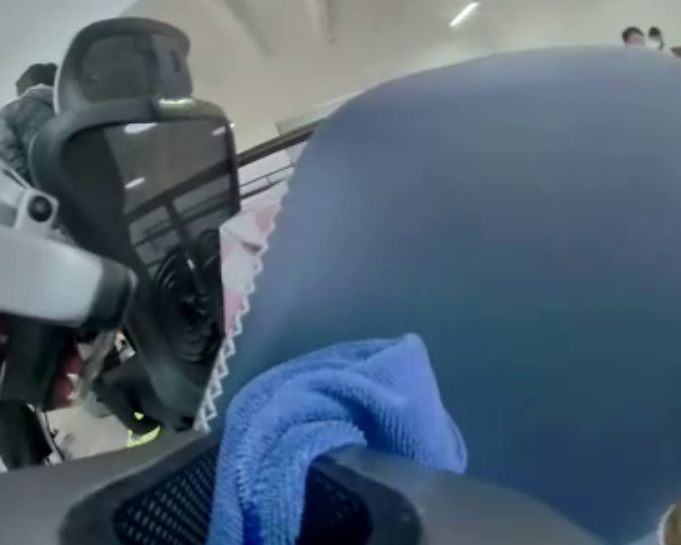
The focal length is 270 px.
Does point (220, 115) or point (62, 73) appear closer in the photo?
point (62, 73)

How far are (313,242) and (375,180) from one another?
0.043 meters

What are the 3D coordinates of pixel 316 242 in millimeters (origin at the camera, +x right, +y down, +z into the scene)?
(-11, -15, 137)

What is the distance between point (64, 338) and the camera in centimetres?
8.0

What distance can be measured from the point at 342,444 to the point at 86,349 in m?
0.126

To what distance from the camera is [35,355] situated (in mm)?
72

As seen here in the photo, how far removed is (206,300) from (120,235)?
0.812 feet

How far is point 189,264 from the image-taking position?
52.7 cm

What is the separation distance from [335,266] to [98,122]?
42.6cm

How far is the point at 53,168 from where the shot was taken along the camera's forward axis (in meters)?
0.218

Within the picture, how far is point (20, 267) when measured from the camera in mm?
47

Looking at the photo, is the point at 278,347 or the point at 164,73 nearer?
the point at 278,347

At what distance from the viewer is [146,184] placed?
394 mm

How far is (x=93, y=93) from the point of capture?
0.283 meters

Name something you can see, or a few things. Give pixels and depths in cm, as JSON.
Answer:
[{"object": "blue cloth", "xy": [313, 409], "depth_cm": 9.3}]

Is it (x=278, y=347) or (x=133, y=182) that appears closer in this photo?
(x=278, y=347)

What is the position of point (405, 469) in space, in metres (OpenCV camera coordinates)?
(0.024, 0.059, 0.076)

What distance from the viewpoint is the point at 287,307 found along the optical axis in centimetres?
13.2
